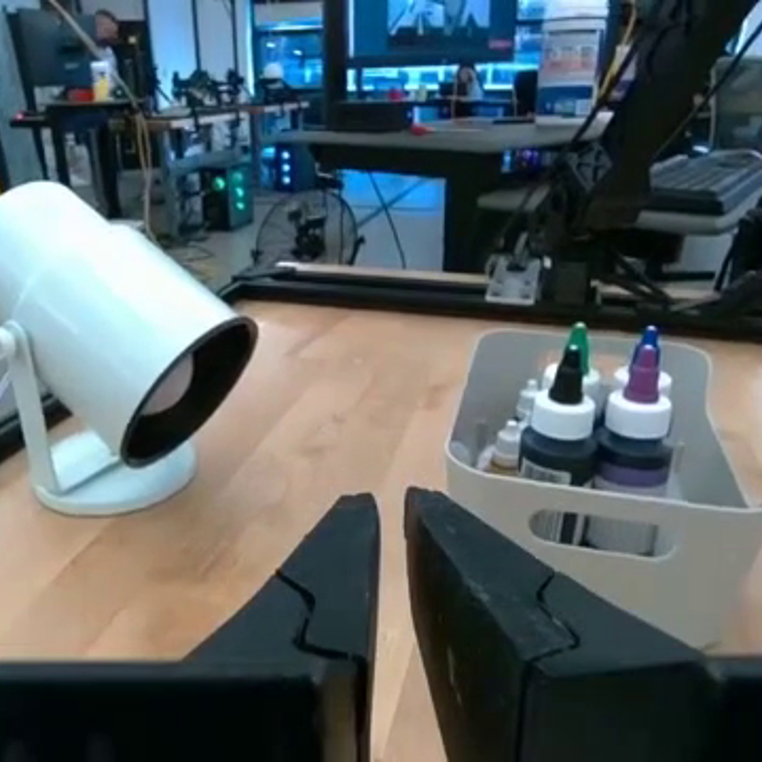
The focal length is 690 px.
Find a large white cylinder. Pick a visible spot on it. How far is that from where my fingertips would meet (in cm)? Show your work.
Where the fingertips would meet: at (384, 509), depth ≈ 11.0 cm
Large white cylinder: at (142, 346), depth ≈ 35.8 cm
Forward = object depth − fingertip depth = 35.8 − 11.0 = 24.8 cm
Right of the fingertips ≈ -10.3 cm
Down from the fingertips ≈ -4.1 cm
Distance = √(forward² + right² + down²) = √(24.8² + (-10.3)² + (-4.1)²) = 27.2 cm
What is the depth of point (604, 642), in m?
0.06
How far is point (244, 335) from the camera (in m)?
0.42
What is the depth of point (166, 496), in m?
0.43
